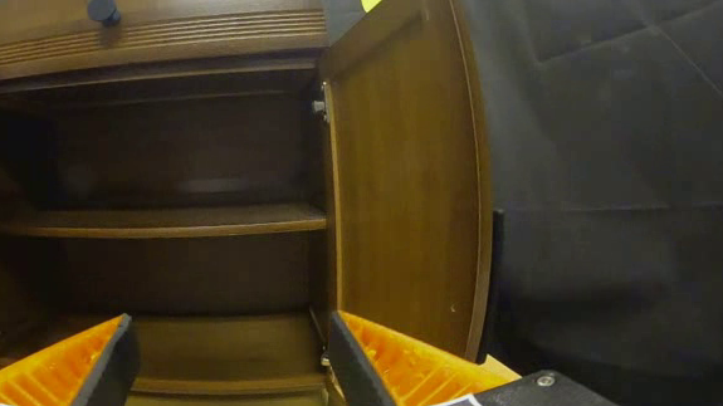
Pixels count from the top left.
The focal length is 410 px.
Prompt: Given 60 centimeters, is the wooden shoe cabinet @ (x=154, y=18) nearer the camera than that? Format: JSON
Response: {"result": true}

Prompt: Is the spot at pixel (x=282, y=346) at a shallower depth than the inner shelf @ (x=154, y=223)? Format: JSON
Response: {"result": false}

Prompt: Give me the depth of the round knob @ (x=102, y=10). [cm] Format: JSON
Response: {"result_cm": 35.3}

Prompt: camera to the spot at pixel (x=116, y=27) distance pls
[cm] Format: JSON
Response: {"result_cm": 38.9}

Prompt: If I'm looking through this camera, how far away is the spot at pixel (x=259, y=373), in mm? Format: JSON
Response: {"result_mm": 595}

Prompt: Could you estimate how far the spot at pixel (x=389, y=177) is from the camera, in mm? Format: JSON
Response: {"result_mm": 369}

